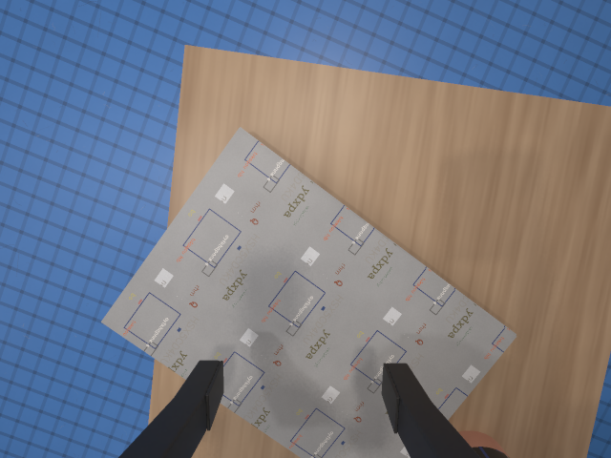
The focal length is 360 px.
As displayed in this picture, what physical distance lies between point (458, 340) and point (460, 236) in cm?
6.2

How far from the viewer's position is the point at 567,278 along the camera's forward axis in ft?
0.737

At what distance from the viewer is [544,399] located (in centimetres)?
23.3

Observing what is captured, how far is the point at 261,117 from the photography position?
0.212m

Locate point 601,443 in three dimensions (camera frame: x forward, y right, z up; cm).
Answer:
(23.7, 19.6, -14.2)

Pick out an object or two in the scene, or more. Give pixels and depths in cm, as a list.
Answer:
- book [301, 309]: 20.5 cm

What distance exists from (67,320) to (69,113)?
126 millimetres

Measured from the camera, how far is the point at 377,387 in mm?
210

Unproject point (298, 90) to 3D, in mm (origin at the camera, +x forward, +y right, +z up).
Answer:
(211, -4, 82)

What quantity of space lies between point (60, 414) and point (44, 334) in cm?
5.4

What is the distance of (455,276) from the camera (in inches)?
8.80

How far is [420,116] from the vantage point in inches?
8.40

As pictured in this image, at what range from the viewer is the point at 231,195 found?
0.197 m

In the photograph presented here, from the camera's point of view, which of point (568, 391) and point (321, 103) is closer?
point (321, 103)

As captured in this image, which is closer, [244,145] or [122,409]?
[244,145]

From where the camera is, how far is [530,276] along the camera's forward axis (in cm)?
22.4

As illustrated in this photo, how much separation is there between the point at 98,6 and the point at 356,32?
149 millimetres
